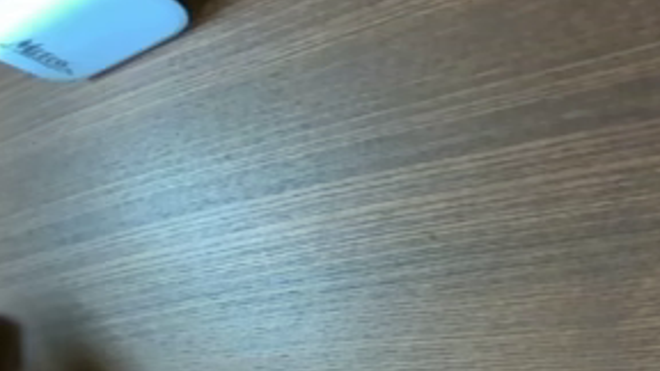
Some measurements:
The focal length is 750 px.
In the actual world, the spot at pixel column 58, row 17 is how far from the spot at pixel column 145, row 353, in centimetres? Tell me briefly.
Answer: Best guess: 16 centimetres.
What's the depth to the spot at pixel column 386, row 253, in centimetres? Tell me briefly.
Answer: 30 centimetres or so.
Can you tell me which is farther away, the spot at pixel column 622, row 367 or the spot at pixel column 58, row 17? Answer in a sentence.
Answer: It would be the spot at pixel column 58, row 17.
The spot at pixel column 514, row 33 further away than the spot at pixel column 186, row 3?
Answer: No.
How far is the spot at pixel column 145, row 353 from where the picture was taken, in centimetres? Tell me briefly.
Answer: Close to 36 centimetres.
